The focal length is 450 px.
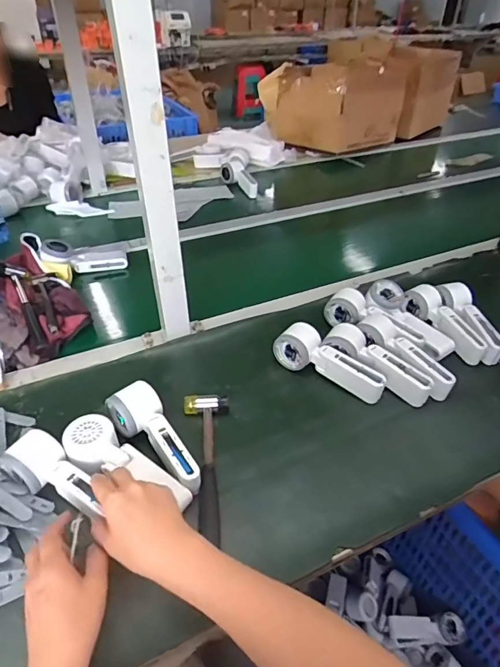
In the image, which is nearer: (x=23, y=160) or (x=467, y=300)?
(x=467, y=300)

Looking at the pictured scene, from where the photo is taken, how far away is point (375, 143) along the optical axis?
1598mm

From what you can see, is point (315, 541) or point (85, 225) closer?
point (315, 541)

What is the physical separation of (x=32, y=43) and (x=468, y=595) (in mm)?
2070

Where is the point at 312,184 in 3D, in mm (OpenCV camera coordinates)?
(218, -524, 1571)

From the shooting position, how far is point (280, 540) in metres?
0.472

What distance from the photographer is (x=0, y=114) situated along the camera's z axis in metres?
1.633

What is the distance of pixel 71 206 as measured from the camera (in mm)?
1145

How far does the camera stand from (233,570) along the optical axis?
15.44 inches

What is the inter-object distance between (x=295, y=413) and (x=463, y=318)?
1.133 ft

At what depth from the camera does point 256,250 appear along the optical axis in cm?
231.9

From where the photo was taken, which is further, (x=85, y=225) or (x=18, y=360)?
(x=85, y=225)

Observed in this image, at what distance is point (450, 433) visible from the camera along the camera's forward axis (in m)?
0.619

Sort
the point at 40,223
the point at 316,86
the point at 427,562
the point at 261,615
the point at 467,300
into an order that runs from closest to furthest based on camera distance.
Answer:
the point at 261,615
the point at 467,300
the point at 427,562
the point at 40,223
the point at 316,86

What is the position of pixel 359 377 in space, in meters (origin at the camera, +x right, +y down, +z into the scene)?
(0.154, 0.061, 0.628)

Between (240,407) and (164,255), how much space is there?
23.9cm

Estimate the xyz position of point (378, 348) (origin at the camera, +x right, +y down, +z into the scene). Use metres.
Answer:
(0.190, 0.022, 0.661)

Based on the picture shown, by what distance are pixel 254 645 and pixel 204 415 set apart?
0.282m

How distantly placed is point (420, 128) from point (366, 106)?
0.427 metres

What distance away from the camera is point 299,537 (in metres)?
0.480

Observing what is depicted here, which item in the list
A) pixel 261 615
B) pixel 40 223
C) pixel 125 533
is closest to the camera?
pixel 261 615

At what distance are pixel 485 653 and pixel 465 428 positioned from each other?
0.645 m

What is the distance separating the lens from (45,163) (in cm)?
123.8
